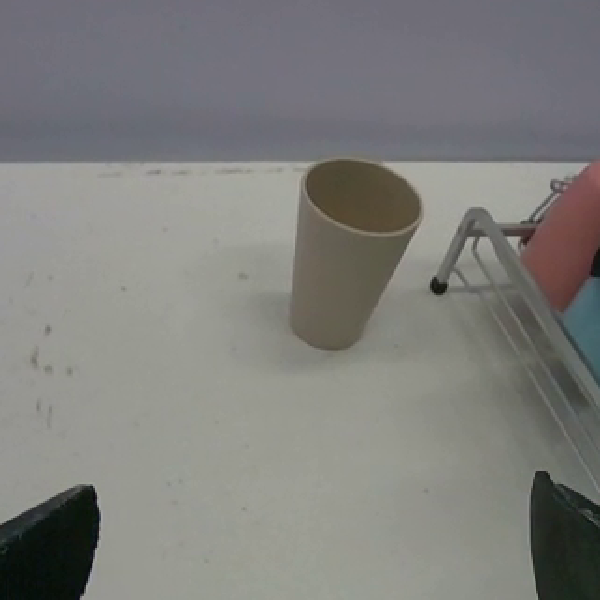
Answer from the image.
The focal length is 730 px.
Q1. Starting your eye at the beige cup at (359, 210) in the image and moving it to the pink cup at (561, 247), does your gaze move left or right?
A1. right

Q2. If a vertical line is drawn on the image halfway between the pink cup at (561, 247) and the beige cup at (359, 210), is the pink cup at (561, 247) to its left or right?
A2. right

